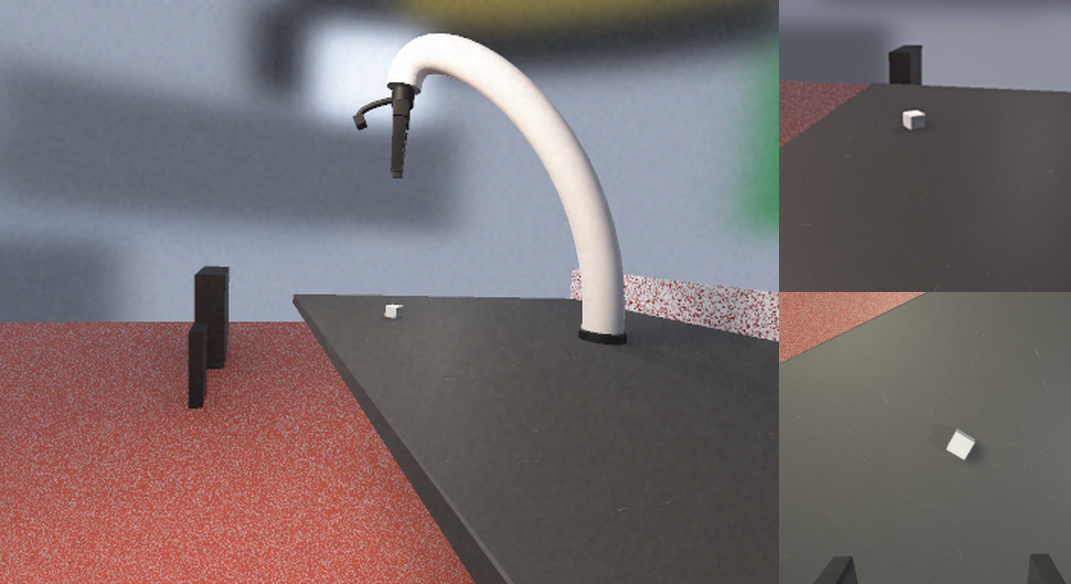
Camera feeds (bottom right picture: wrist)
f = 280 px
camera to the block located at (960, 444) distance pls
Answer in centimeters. roughly 41 cm
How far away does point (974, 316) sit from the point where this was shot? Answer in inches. roughly 16 in
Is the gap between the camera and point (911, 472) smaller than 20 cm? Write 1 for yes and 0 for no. 0
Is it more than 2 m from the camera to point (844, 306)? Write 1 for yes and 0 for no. 0
